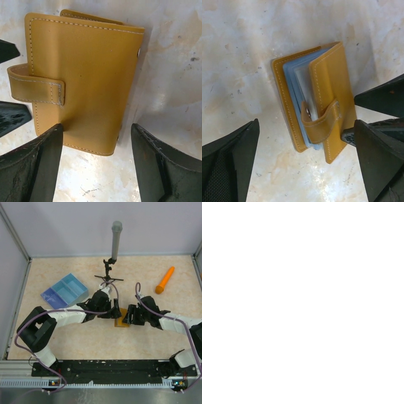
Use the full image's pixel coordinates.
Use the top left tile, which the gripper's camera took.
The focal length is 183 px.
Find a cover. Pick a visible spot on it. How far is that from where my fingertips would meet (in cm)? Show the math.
Where the fingertips would meet: pixel (97, 127), depth ≈ 14.9 cm
Cover: pixel (87, 71), depth ≈ 12.4 cm
Forward = object depth - fingertip depth = 12.4 - 14.9 = -2.5 cm
Right of the fingertips ≈ -0.6 cm
Down from the fingertips ≈ -4.1 cm
Total distance = √(forward² + right² + down²) = √((-2.5)² + (-0.6)² + (-4.1)²) = 4.8 cm
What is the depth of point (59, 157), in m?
0.133
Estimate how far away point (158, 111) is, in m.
0.138
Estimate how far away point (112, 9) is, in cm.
13.5
